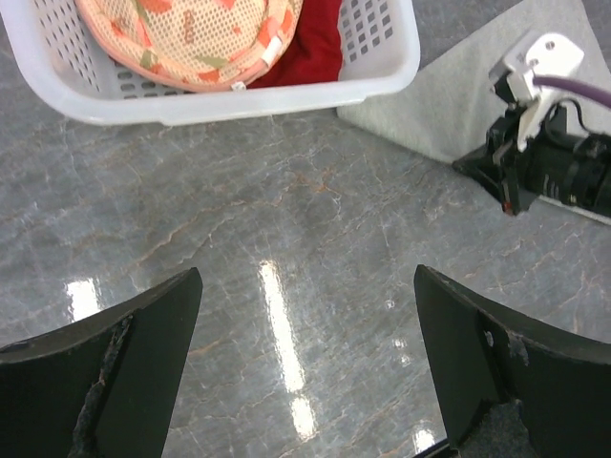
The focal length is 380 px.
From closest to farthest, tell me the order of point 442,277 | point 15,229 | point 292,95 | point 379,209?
point 442,277 < point 292,95 < point 15,229 < point 379,209

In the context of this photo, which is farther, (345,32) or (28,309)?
(345,32)

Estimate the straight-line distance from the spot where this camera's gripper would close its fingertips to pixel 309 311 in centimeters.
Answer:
21.5

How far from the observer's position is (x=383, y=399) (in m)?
0.382

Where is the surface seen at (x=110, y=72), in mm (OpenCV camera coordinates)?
(-159, -126, 294)

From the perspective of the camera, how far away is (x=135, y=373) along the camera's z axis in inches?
3.72

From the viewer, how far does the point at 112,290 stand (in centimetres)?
29.0

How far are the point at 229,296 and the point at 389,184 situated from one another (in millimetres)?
202

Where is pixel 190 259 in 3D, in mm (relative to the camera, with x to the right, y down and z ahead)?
(-102, 24, 315)

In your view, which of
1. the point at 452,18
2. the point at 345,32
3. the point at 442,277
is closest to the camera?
the point at 442,277

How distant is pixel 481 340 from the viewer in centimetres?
9.1

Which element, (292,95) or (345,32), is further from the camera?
(345,32)

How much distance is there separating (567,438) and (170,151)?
1.034 ft

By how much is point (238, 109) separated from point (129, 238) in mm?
145

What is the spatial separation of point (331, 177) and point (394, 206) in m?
0.079

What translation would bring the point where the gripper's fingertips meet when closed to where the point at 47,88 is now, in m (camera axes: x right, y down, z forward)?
(-0.135, -0.092, 0.042)

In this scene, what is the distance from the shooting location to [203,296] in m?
0.318

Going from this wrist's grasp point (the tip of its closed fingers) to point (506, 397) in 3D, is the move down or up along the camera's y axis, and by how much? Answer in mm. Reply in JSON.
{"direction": "down", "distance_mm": 17}

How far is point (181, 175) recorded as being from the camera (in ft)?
1.038

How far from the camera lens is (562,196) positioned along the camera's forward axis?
0.308 m

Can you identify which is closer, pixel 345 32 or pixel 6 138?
pixel 6 138

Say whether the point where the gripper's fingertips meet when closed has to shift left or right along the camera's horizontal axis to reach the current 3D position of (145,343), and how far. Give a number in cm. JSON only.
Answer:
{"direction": "left", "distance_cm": 4.3}

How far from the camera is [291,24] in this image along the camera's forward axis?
0.306 m

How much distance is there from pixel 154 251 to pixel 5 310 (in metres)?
0.106

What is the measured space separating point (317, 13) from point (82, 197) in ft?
0.792

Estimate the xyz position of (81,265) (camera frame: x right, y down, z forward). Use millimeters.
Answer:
(-175, 27, 283)

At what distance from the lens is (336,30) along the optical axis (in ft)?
1.039
